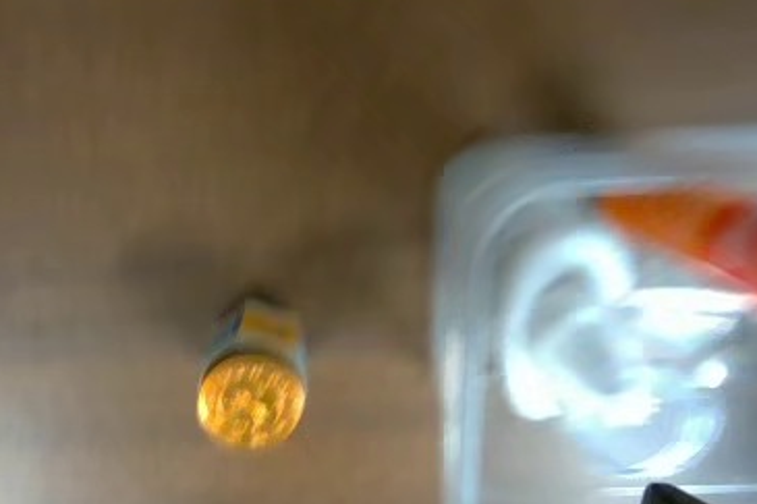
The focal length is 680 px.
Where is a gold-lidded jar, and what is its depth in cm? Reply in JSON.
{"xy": [254, 378], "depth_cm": 24.3}
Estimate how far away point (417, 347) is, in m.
0.296
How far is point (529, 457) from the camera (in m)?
0.317
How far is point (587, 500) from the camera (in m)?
0.328
